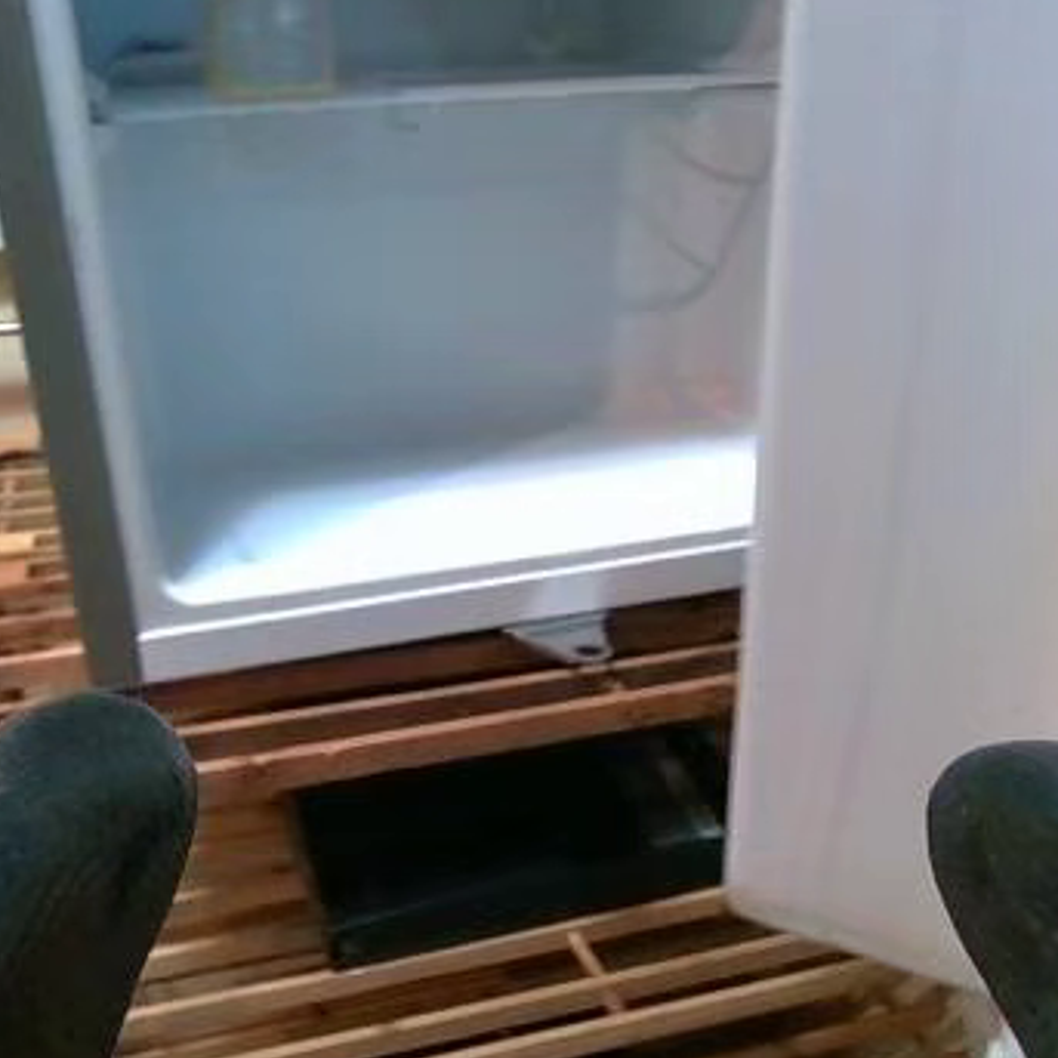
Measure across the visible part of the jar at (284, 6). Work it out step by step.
Physical size ≈ 5.0 cm
Edges: (206, 8), (329, 5)
Size in the image = √((329 − 206)² + (8 − 5)²) = 123 px
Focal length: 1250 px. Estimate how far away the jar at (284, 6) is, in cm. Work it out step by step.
Depth = focal length × physical size / size in the image = 1250 × 5.0 / 123 = 50.8 cm
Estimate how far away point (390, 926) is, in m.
0.63
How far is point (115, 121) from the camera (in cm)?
54.0
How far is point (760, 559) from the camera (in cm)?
26.6
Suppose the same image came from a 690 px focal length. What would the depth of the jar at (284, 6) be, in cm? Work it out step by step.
Depth = focal length × physical size / size in the image = 690 × 5.0 / 123 = 28.0 cm
